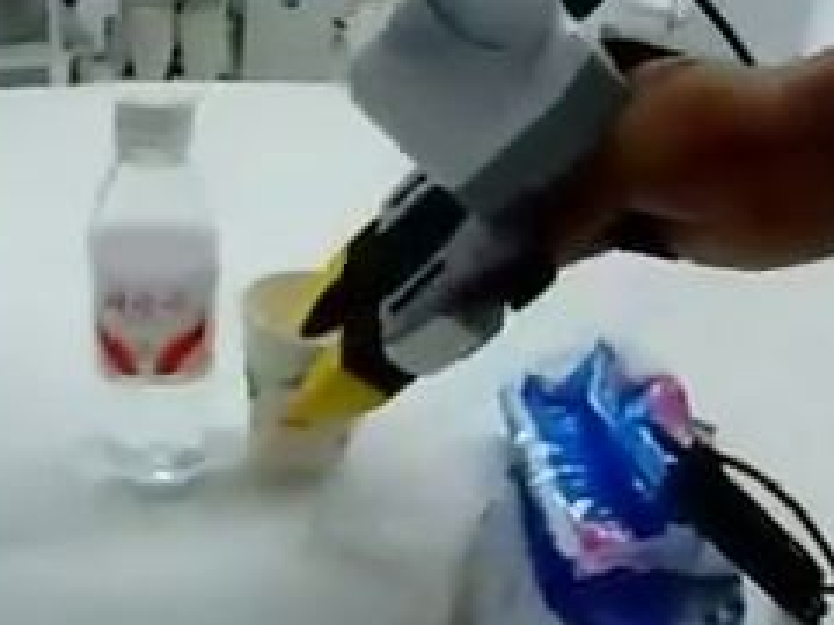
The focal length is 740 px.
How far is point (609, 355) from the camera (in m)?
0.37
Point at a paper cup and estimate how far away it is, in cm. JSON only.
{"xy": [276, 355], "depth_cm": 31.6}
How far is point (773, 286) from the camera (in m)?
0.62
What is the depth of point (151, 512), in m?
0.33
